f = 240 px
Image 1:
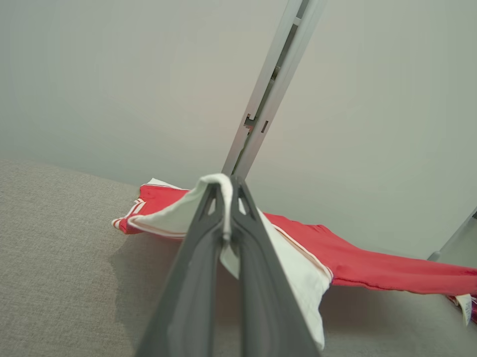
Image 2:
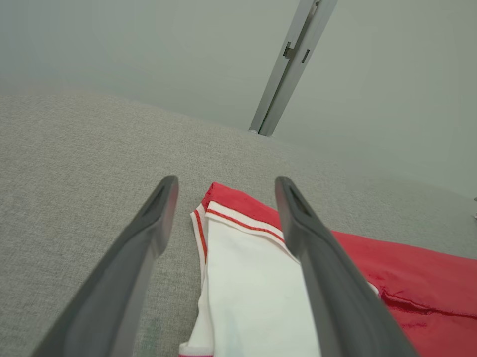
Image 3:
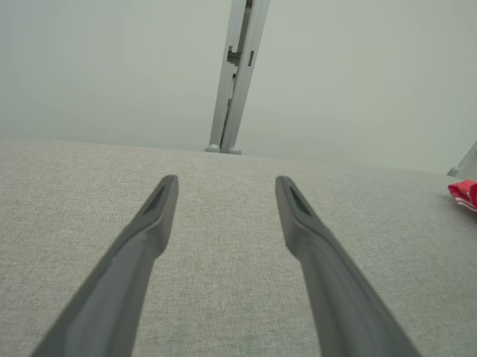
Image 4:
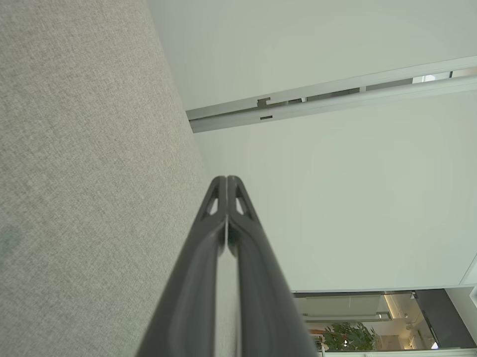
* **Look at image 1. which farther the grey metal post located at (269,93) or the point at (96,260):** the grey metal post located at (269,93)
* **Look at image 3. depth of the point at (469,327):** 21.6 cm
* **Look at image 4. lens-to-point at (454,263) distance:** 96.6 cm
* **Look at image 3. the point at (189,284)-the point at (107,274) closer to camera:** the point at (107,274)
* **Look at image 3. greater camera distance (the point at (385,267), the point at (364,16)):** the point at (364,16)
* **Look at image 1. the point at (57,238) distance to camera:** 23.6 cm
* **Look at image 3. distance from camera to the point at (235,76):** 60.7 cm
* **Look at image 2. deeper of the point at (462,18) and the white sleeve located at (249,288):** the point at (462,18)
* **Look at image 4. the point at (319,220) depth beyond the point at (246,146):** 15.6 cm
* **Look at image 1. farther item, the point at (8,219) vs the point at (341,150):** the point at (341,150)
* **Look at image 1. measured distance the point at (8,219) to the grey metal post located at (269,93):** 58.4 cm
